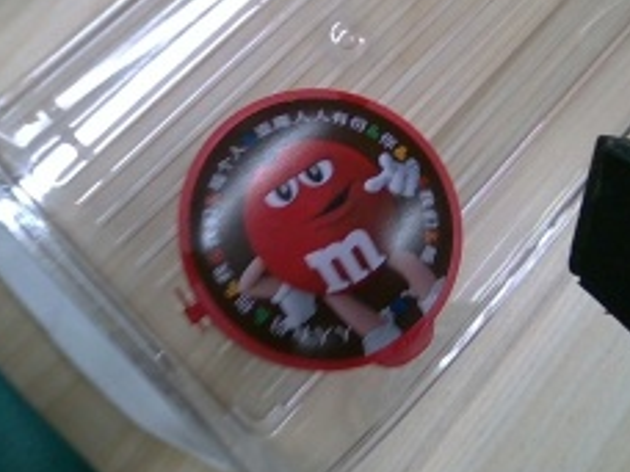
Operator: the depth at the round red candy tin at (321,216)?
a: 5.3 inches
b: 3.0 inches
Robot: a: 5.3 inches
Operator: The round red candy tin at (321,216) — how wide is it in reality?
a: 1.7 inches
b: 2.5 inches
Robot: b: 2.5 inches
